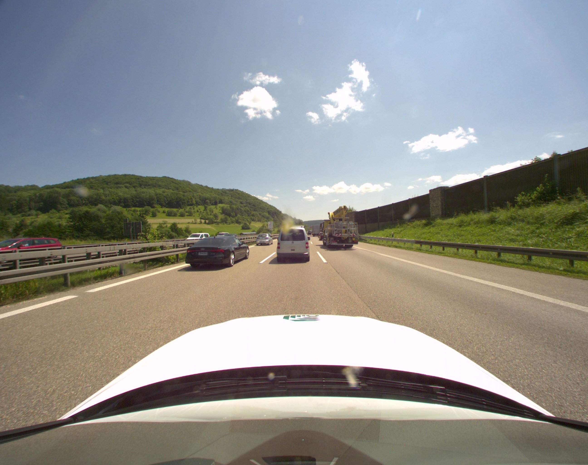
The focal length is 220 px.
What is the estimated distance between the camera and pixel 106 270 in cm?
912

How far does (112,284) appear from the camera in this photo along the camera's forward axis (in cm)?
688

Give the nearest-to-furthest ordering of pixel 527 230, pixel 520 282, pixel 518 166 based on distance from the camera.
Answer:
pixel 520 282 < pixel 527 230 < pixel 518 166

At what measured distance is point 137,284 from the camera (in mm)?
6808

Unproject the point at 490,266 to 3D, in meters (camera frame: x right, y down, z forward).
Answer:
(7.75, 1.40, 8.86)

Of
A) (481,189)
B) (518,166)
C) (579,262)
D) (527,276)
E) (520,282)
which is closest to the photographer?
(520,282)

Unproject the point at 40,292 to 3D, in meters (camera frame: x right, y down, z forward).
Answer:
(-7.36, 1.72, 6.27)

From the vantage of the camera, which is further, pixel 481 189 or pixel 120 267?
pixel 481 189

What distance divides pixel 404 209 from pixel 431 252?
1970cm

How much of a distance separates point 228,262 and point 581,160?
64.6 feet

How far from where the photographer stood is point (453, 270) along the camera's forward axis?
8.20 m

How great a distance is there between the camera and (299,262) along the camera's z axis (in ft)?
37.5

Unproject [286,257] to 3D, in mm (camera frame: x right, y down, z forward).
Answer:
(-558, 1299, 10935)

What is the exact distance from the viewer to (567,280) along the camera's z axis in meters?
6.24

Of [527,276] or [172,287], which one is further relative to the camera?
[527,276]

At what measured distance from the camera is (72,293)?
229 inches

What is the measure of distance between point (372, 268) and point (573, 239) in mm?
9755

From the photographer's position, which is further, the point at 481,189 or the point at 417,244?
the point at 481,189

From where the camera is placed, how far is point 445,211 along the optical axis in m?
23.6

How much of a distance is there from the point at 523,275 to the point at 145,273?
13534mm

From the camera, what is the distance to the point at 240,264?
10.9 meters

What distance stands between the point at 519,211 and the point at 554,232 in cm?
336

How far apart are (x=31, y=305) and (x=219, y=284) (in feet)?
13.1
